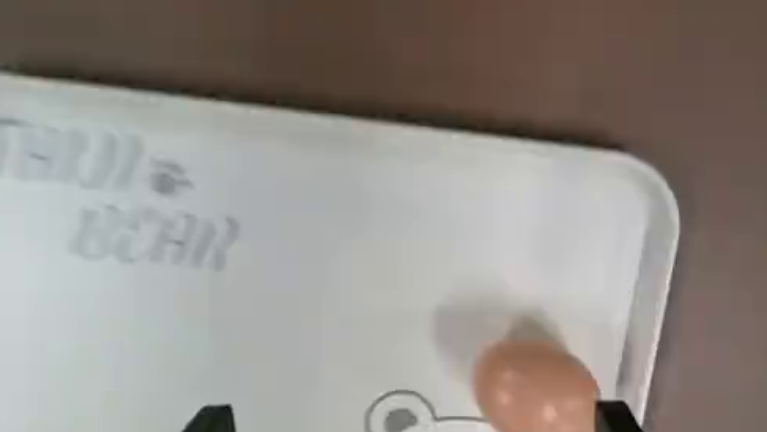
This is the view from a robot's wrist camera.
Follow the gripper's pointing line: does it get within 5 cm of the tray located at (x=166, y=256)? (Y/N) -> N
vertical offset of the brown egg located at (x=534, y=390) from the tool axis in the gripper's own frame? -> You'd move 37 mm down.
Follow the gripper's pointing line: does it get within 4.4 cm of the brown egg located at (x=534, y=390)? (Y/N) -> N
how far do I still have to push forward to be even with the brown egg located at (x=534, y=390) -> 89 mm or so.
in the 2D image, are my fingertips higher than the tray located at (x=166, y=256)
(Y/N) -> N.
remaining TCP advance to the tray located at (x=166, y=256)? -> About 101 mm, forward only.
